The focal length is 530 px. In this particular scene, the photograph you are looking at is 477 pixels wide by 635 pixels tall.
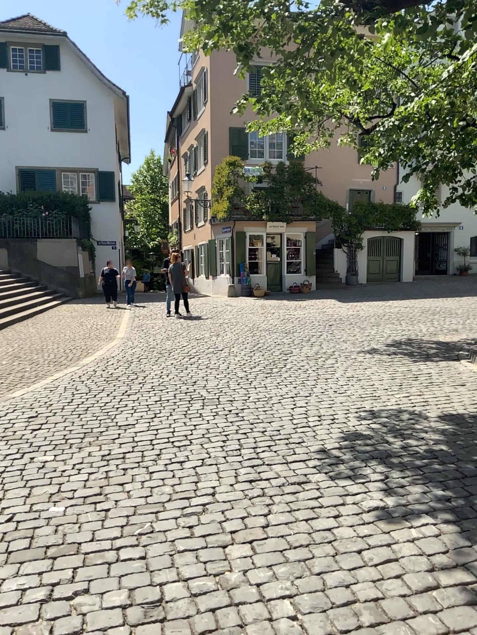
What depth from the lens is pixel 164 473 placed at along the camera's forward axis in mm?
3881

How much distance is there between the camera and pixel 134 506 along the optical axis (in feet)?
11.2

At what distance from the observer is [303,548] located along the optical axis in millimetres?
2859

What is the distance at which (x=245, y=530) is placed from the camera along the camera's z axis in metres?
3.04

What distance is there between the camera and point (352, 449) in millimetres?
4172

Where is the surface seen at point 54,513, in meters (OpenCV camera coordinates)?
(-1.16, 1.24, 3.31)

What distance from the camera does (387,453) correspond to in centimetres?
406

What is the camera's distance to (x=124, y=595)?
250 cm

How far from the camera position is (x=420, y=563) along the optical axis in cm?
271

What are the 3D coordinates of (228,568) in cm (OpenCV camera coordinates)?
(-6, 129, 269)

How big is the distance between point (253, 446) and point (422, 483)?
1332 mm

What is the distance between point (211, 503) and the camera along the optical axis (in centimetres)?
340

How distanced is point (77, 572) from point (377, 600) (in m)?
1.48

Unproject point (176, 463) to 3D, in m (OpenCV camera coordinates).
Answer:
(-0.48, 1.14, 4.05)
